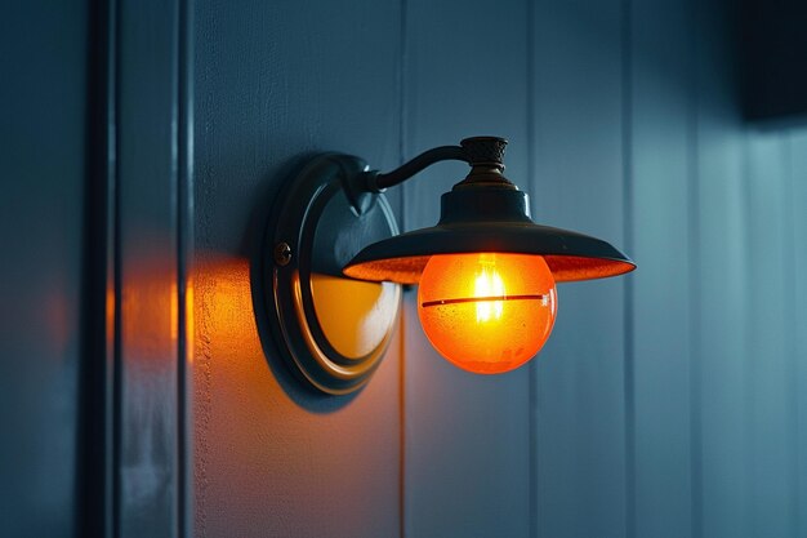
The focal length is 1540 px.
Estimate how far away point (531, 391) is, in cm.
132.0
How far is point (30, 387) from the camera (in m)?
0.892
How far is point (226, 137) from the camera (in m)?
1.017
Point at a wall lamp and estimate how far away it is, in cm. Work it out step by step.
Pixel: (441, 258)
Edge pixels: (263, 274), (627, 258)
Size in pixels = √((627 - 263)² + (274 - 258)²) = 364 px
Physical size ≈ 24.2 cm
Depth = focal length · physical size / size in pixels = 1540 · 24.2 / 364 = 102.4 cm
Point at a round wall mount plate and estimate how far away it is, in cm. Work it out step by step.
Pixel: (316, 280)
Edge pixels: (319, 156), (337, 394)
Size in pixels = √((337 - 319)² + (394 - 156)²) = 239 px
Physical size ≈ 16.4 cm
Depth = focal length · physical size / size in pixels = 1540 · 16.4 / 239 = 105.7 cm
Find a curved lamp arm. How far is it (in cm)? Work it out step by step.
Pixel: (414, 167)
Edge pixels: (368, 186), (464, 149)
Size in pixels = √((464 - 368)² + (186 - 149)²) = 103 px
Physical size ≈ 7.1 cm
Depth = focal length · physical size / size in pixels = 1540 · 7.1 / 103 = 106.2 cm
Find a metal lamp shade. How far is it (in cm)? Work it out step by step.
Pixel: (487, 235)
Edge pixels: (346, 266), (622, 253)
Size in pixels = √((622 - 346)² + (266 - 253)²) = 276 px
Physical size ≈ 17.1 cm
Depth = focal length · physical size / size in pixels = 1540 · 17.1 / 276 = 95.4 cm
